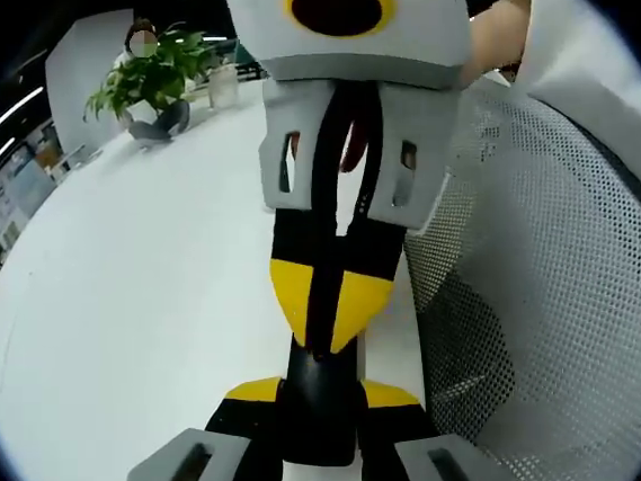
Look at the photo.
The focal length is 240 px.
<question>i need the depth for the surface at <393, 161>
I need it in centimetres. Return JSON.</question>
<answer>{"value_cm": 9.2}</answer>
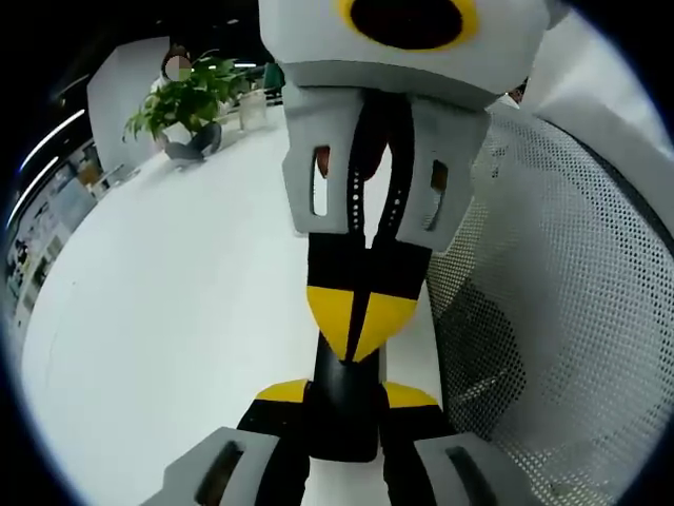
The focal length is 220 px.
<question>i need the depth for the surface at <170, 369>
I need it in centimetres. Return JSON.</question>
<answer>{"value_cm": 12.4}</answer>
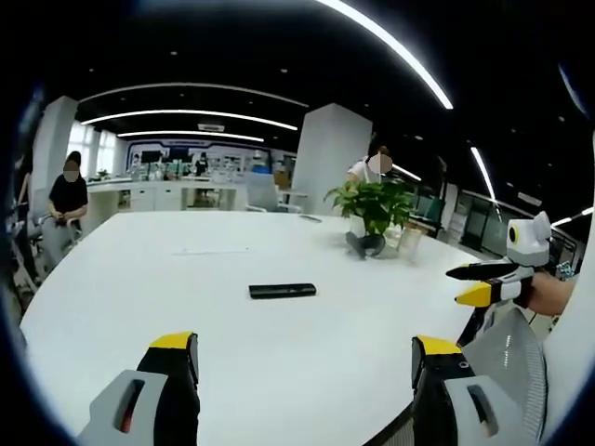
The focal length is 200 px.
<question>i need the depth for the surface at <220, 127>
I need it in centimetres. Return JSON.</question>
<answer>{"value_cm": 406.0}</answer>
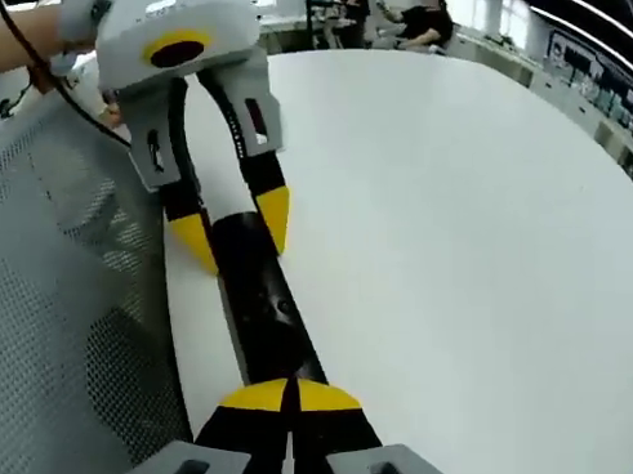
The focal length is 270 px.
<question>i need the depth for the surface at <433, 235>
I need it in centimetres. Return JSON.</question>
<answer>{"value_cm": 20.6}</answer>
